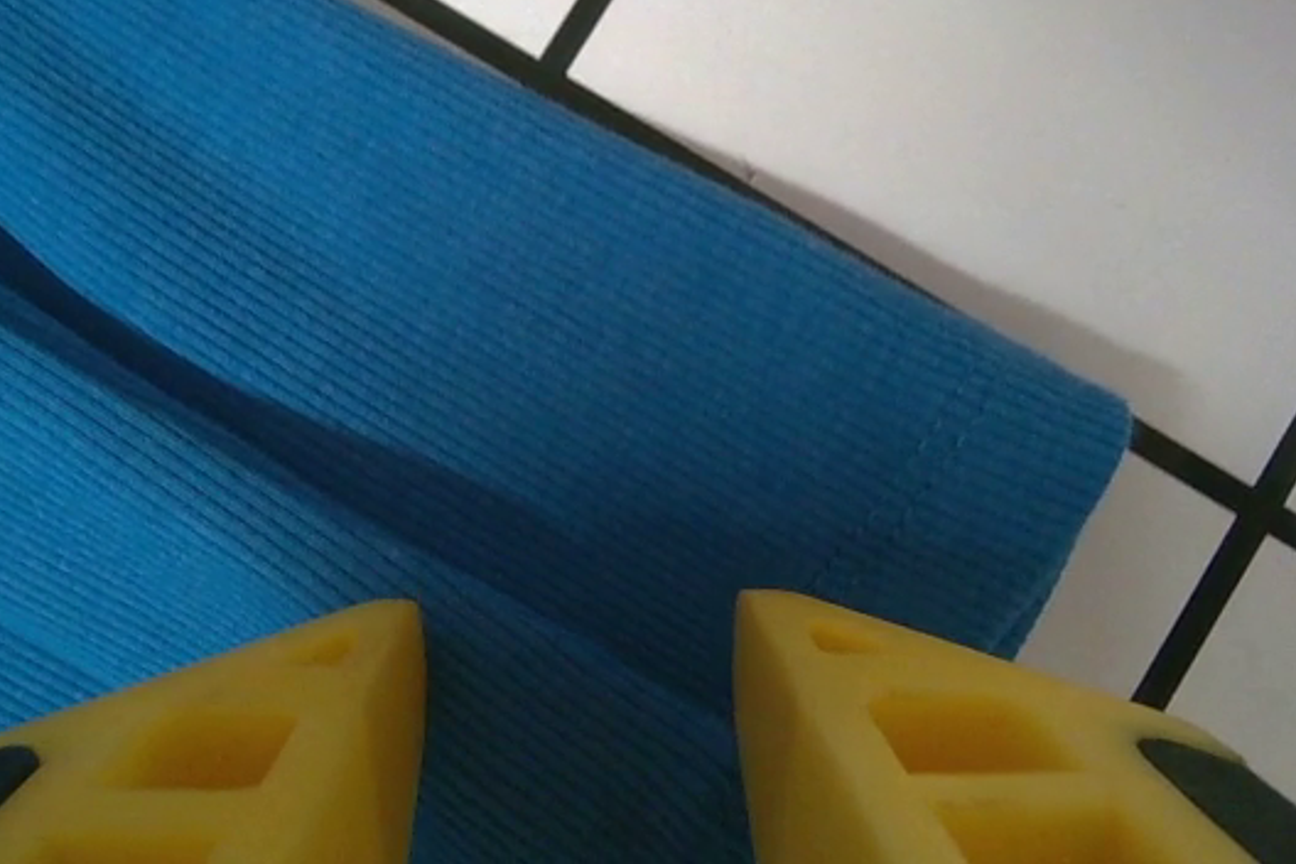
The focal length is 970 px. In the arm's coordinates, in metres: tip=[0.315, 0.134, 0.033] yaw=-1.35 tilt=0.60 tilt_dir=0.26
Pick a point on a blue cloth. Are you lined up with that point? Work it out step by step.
Blue cloth: pixel (207, 317)
Spot straight below the gripper: (576, 638)
Error right in the image: about -0.041 m
Error up in the image: about 0.035 m
Image right, in the arm's axes = (cos(yaw), sin(yaw)) = (cos(-1.35), sin(-1.35)) = (0.219, -0.976)
Image up, in the arm's axes = (-sin(yaw), cos(yaw)) = (0.976, 0.219)
Move = error right * image right + error up * image up = -0.041 * (0.219, -0.976) + 0.035 * (0.976, 0.219) = (0.025, 0.048) m
Goal = tip + move = (0.315, 0.134) + (0.025, 0.048) = (0.340, 0.182) m
Length of the move = sqrt(0.025^2 + 0.048^2) = 0.054 m
Lined up (within 0.02 m)? 0.054 >= 0.02, so no
